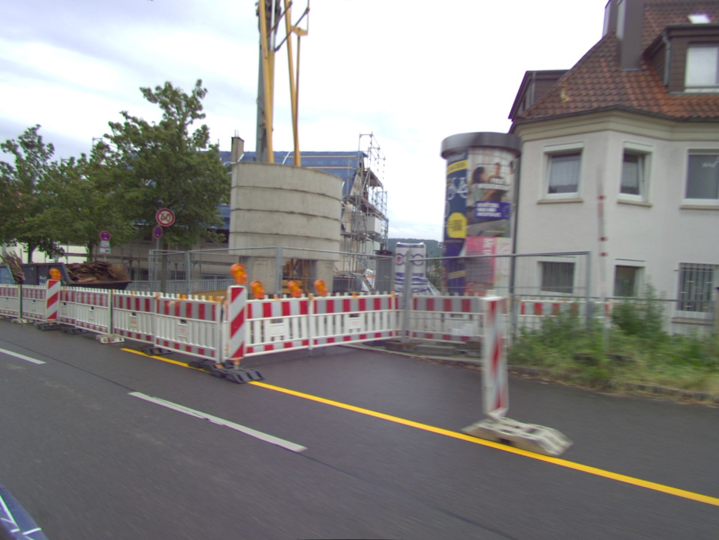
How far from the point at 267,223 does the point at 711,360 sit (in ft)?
30.5

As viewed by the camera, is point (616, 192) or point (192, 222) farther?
point (192, 222)

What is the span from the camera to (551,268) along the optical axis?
12763 millimetres

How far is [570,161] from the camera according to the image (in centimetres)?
1240

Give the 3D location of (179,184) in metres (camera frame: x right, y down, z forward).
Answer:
(-6.83, -3.15, 16.90)

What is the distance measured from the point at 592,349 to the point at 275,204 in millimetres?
8048

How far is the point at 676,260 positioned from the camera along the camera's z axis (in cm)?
1216

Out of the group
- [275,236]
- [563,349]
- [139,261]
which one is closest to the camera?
[563,349]

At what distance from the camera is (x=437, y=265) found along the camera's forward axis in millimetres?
24909

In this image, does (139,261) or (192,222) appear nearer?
(192,222)

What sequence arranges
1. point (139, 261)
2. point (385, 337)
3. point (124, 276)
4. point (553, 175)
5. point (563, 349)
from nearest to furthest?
point (563, 349)
point (385, 337)
point (553, 175)
point (124, 276)
point (139, 261)

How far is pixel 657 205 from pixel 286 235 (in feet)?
32.5

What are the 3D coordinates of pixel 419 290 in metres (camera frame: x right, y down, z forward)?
(2.16, 0.71, 16.19)

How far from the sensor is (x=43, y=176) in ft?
75.2

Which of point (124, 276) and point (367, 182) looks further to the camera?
point (367, 182)

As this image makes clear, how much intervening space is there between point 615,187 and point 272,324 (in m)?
9.48

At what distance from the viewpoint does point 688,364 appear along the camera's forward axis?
626 cm

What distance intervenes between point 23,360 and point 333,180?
8.24 m

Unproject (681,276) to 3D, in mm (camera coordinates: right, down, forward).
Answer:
(8732, 162, 12314)

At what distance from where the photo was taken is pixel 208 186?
16160 mm

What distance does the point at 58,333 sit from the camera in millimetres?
11056

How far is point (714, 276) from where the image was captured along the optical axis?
12.0 metres

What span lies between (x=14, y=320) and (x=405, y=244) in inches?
509
